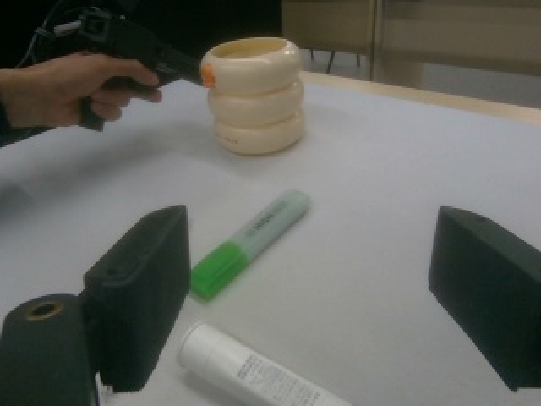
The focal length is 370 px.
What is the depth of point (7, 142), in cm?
47.3
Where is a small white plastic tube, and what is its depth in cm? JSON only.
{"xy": [215, 357], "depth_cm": 18.0}
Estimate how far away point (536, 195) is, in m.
0.293
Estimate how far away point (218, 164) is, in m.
0.379
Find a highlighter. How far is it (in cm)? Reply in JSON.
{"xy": [230, 257], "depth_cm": 24.8}
